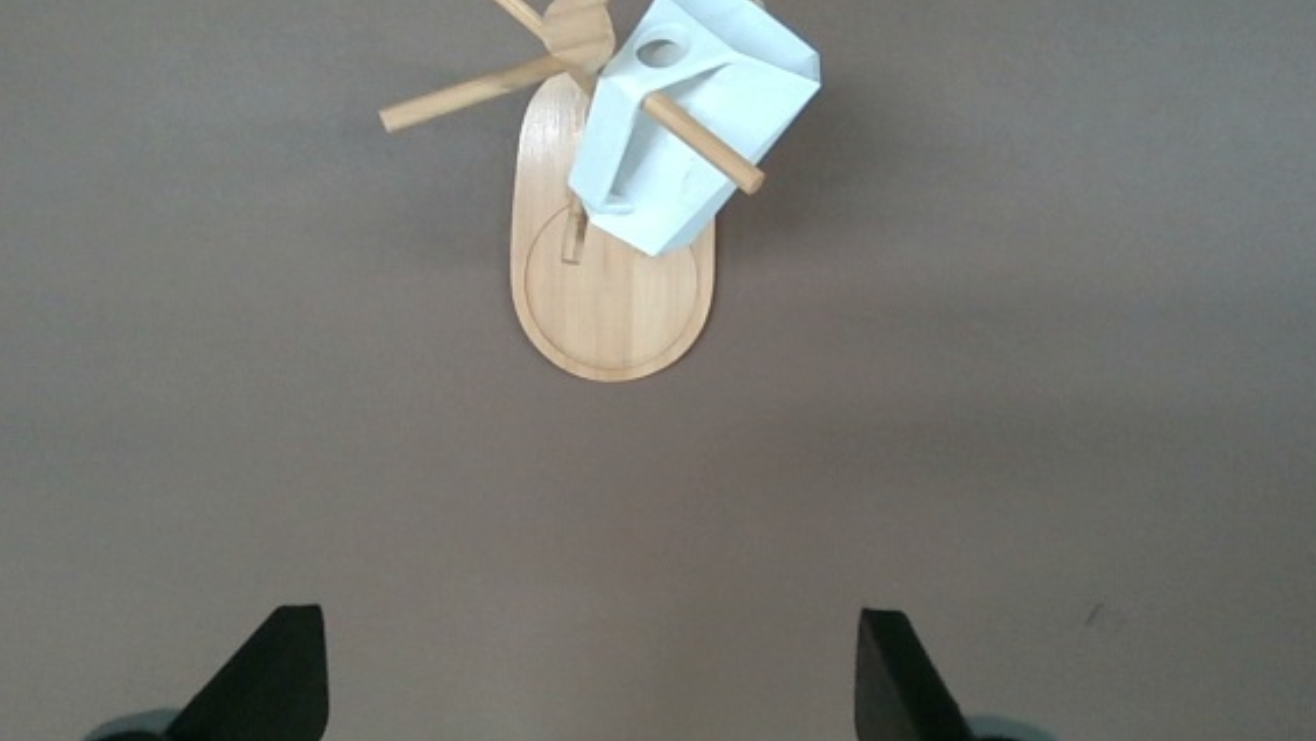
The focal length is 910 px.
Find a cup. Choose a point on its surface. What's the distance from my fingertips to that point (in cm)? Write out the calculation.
Where the fingertips would meet: at (591, 663), depth ≈ 16.4 cm
Cup: at (709, 106), depth ≈ 36.5 cm
Ahead = object depth - fingertip depth = 36.5 - 16.4 = 20.1 cm
Right of the fingertips ≈ 3.5 cm
Down from the fingertips ≈ -15.0 cm
Straight-line distance = √(ahead² + right² + down²) = √(20.1² + 3.5² + (-15.0)²) = 25.3 cm
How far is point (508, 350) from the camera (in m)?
0.63
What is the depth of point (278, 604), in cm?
65.8
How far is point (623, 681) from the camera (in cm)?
66.2
